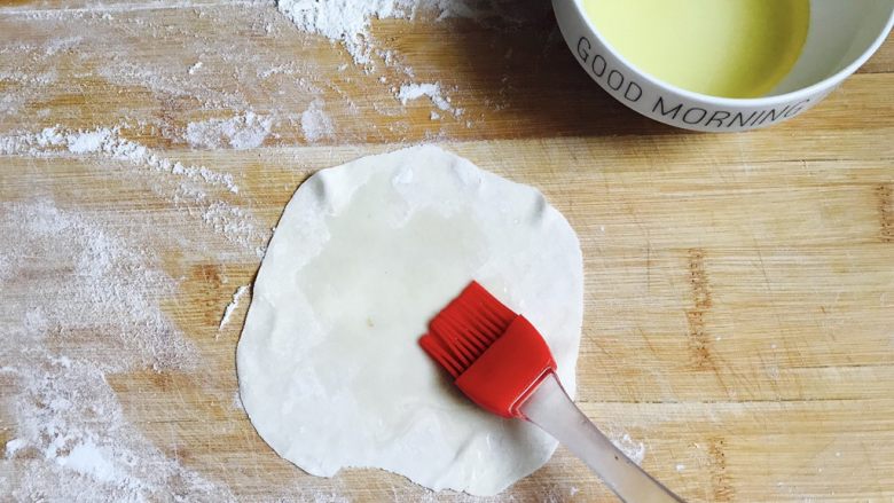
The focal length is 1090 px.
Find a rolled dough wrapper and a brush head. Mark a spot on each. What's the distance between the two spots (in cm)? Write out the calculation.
Rolled dough wrapper: pixel (385, 304), depth ≈ 46.9 cm
Brush head: pixel (488, 351), depth ≈ 45.0 cm
Offset across the image ≈ 4.7 cm
Depth offset = 46.9 − 45.0 = 1.9 cm
Straight-line distance = √(offset across the image² + depth offset²) = √(4.7² + 1.9²) = 5.1 cm
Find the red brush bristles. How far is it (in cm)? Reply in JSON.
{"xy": [465, 329], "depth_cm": 45.9}
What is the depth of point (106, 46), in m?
0.497
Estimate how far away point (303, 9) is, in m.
0.494
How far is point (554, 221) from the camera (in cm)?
47.5
